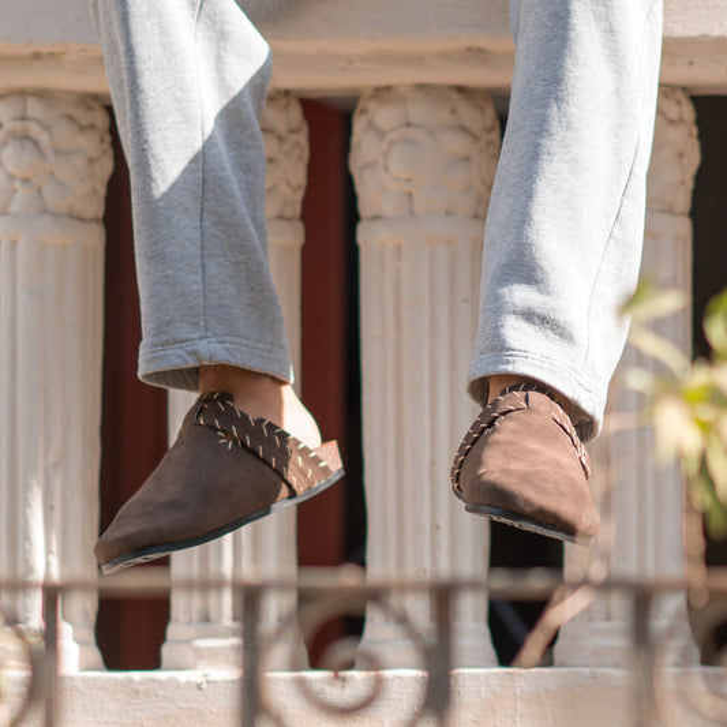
<question>Measure the width of the floral carved stone at (424, 152) from the image. (Unit: metres) Answer in JSON.</question>
<answer>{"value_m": 0.16}</answer>
<question>Can you tell how far the shoe sole at (213, 535) is from the camera? (Unit: metres) Answer in JSON.</question>
<answer>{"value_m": 1.99}</answer>
<question>Range to the white stone column at (420, 344)? (Unit: metres) Answer in JSON.</question>
<answer>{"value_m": 2.55}</answer>
<question>Ignore everything else; how wide is the brown suede shoe at (216, 483)? (Unit: metres) Answer in JSON.</question>
<answer>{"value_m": 0.12}</answer>
<question>What's the depth of the brown suede shoe at (216, 483) in this frame? (Unit: metres) Answer in JSON.</question>
<answer>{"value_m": 1.99}</answer>
<question>Which would need a longer box to fit in, the white stone column at (420, 344) or the shoe sole at (213, 535)? Answer in JSON.</question>
<answer>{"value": "white stone column"}</answer>
